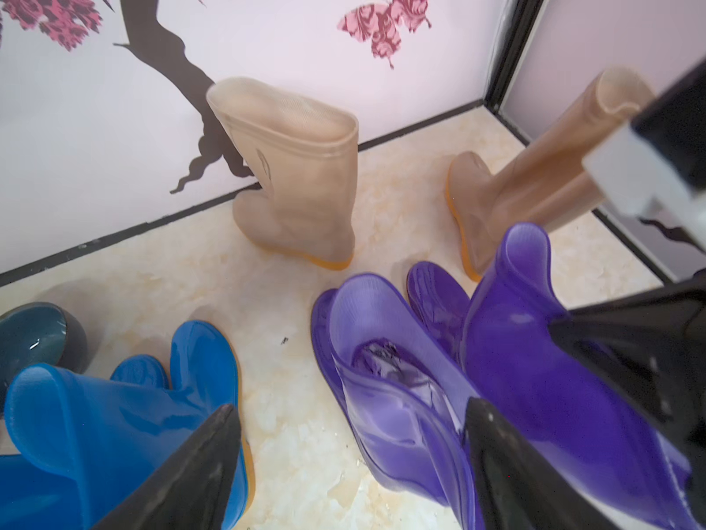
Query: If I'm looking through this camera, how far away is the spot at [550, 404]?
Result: about 20.6 centimetres
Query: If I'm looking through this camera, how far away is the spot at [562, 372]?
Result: about 19.4 centimetres
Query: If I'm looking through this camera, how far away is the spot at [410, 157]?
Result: about 60.7 centimetres
